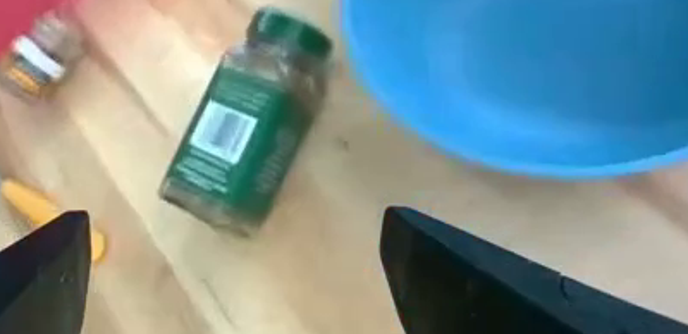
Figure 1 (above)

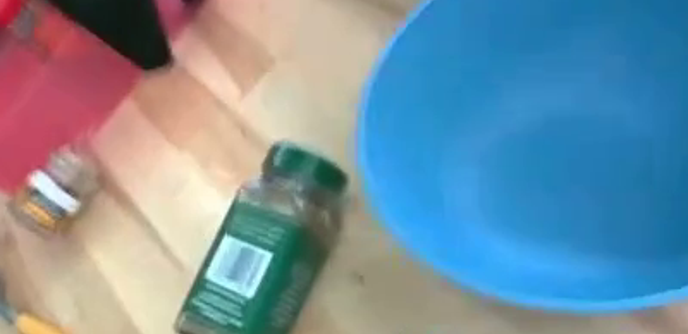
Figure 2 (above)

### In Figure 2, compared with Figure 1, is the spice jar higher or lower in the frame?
lower

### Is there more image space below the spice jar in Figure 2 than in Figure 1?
no

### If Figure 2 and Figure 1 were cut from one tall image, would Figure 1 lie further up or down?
down

